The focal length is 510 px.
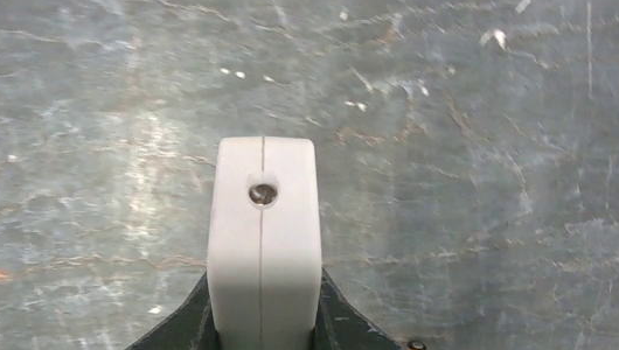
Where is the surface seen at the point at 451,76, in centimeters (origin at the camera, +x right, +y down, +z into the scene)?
(6.8, -4.7, 25.2)

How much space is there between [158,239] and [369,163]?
0.378 ft

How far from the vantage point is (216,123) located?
0.25 meters

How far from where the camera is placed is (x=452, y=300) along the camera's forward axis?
27.5 centimetres

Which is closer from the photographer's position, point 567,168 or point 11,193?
point 11,193

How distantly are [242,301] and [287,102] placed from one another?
165mm

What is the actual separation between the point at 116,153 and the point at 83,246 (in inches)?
2.10

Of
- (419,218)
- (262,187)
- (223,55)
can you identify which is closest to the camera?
(262,187)

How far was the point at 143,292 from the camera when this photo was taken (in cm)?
26.0

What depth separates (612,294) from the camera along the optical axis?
28.1 centimetres

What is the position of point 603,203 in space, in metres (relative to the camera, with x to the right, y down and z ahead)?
(0.151, 0.015, 0.271)

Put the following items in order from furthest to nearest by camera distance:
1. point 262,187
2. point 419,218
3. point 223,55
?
1. point 419,218
2. point 223,55
3. point 262,187

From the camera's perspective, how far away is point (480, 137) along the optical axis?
10.21 inches

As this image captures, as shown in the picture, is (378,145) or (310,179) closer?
(310,179)

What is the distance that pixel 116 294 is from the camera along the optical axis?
0.26 m

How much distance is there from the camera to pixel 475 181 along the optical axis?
263 millimetres

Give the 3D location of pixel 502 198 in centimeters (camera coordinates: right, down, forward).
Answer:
(9.9, 1.3, 26.6)

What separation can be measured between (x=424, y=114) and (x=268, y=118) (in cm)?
7.7

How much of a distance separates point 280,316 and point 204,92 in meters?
0.17

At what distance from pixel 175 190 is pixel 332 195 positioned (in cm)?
7.9

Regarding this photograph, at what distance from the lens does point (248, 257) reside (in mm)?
91

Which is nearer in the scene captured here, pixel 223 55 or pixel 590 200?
pixel 223 55

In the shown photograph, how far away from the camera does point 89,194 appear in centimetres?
24.9
